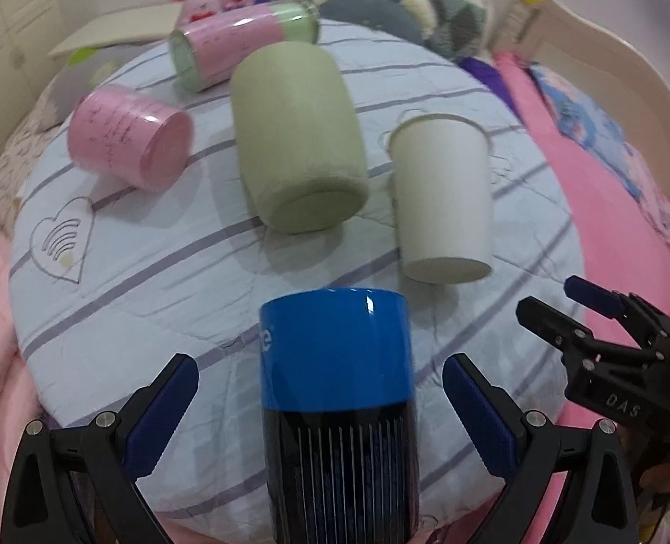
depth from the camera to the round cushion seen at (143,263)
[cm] about 14.7 cm
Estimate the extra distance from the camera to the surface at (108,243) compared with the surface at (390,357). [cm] about 4.3 cm
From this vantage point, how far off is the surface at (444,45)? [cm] about 67.5 cm
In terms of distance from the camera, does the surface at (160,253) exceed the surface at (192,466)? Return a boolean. true
